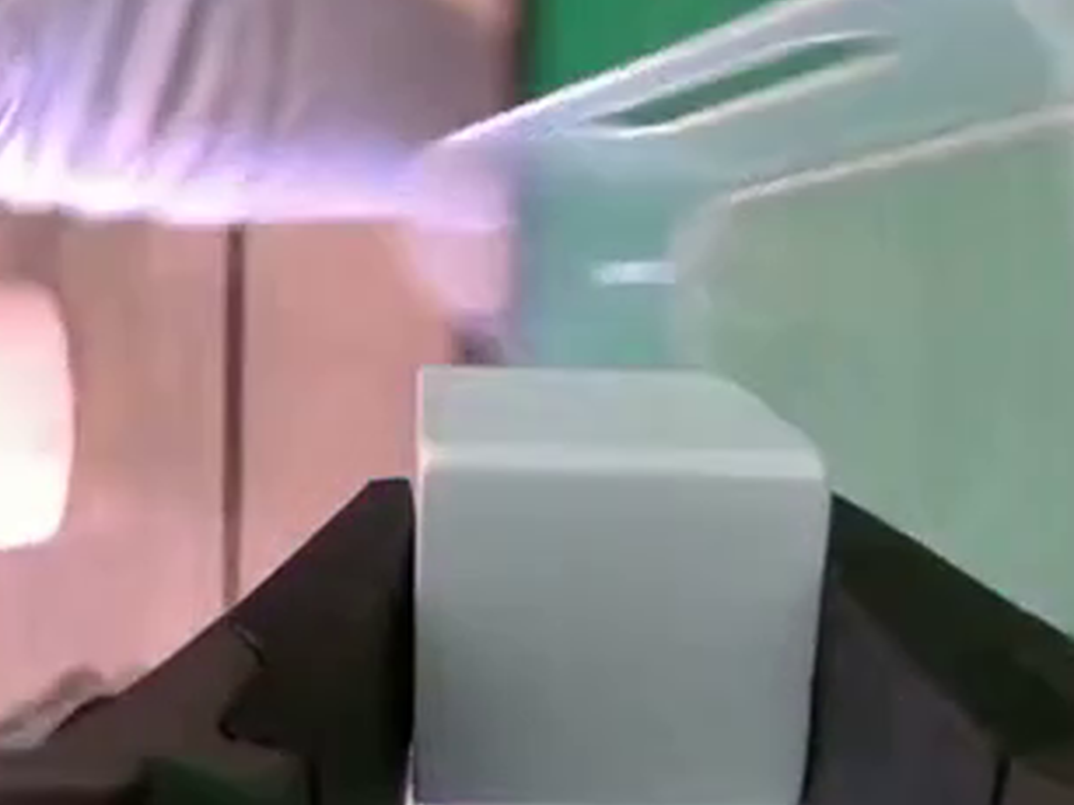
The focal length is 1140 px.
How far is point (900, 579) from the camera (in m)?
0.080
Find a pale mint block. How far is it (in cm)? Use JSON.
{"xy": [627, 498], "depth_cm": 8.1}
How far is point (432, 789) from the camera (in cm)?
8.6
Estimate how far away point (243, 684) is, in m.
0.065
